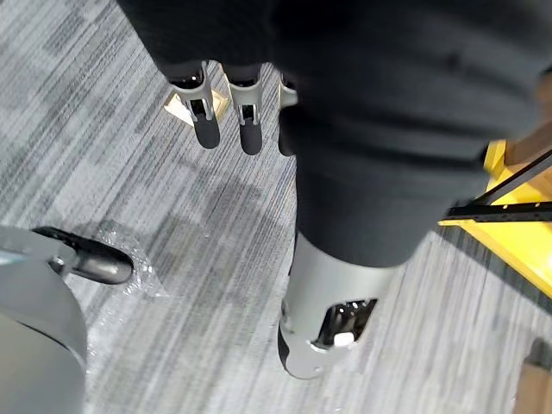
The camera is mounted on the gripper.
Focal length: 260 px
Q1. which one is more distant the surface at column 247, row 93 or the surface at column 96, row 197
Format: JSON
A1. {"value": "surface at column 96, row 197"}

Q2. Of the two, the surface at column 74, row 302 and the surface at column 412, row 138, which is closest to the camera? Format: JSON
A2. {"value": "surface at column 412, row 138"}

Q3. Depth to the surface at column 425, row 294, please. I need it in cm. Roughly is fine. Format: JSON
A3. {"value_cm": 78}

